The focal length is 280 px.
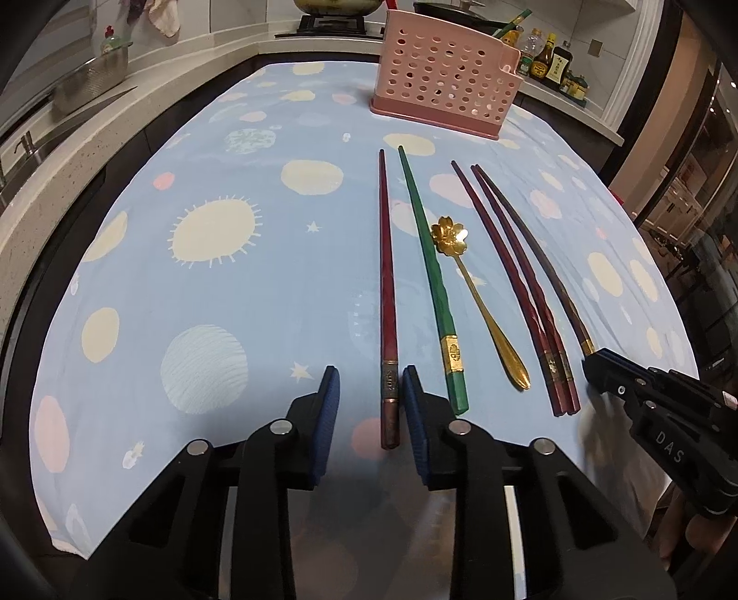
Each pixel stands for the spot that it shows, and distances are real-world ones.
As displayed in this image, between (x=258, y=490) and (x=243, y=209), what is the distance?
0.176 meters

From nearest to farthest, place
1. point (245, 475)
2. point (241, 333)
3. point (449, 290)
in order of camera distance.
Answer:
point (245, 475) → point (241, 333) → point (449, 290)

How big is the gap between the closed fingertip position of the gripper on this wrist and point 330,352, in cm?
2.1

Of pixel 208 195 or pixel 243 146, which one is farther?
pixel 243 146

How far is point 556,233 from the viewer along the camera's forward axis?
0.721 ft

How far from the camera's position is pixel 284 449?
0.070 m

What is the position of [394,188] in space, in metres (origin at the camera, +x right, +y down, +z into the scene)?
(0.019, -0.087, 0.210)

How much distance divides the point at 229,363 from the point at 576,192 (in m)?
0.425

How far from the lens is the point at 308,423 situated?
0.270ft

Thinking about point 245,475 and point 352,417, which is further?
point 352,417

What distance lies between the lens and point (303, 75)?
1.242ft

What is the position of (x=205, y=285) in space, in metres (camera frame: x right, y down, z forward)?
(-0.093, -0.008, 0.141)

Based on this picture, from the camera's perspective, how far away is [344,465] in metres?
0.105

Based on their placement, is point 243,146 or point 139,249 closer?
point 139,249

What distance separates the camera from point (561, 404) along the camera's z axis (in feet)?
0.419

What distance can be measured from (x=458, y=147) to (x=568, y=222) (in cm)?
14.7

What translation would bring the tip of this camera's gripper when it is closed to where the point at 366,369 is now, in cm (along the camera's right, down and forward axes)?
(-0.1, -0.2, 0.0)

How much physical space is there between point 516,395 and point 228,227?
0.658ft

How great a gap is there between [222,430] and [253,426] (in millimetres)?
15

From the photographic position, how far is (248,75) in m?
0.509

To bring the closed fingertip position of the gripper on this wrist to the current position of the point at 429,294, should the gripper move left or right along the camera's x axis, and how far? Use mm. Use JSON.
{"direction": "right", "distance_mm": 34}

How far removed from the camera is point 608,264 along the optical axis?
0.706ft

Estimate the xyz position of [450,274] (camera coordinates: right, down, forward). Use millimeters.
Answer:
(50, -16, 170)

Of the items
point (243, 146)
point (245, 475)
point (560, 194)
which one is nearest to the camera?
point (245, 475)

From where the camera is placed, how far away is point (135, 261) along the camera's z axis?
141 mm

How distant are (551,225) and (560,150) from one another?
1.049 ft

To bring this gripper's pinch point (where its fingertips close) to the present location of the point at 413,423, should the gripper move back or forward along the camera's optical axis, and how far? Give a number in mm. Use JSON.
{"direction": "back", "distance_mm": 38}
